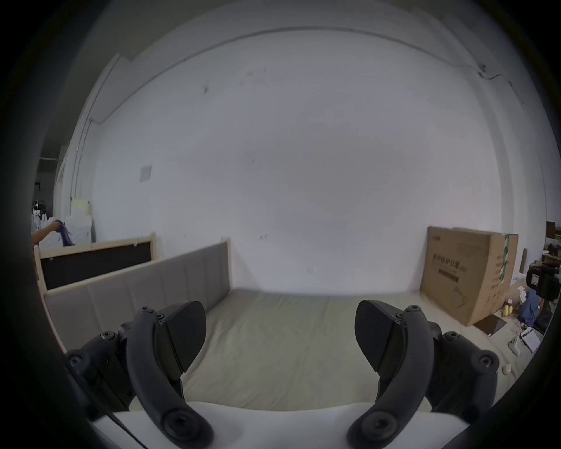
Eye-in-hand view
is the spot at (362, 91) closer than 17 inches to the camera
No
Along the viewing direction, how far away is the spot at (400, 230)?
38.8 inches
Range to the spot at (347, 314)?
31.7 inches
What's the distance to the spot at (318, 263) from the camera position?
43.3 inches
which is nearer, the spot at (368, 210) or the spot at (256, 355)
The spot at (256, 355)
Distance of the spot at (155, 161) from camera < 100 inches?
Yes
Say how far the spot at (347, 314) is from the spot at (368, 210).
26.8 inches
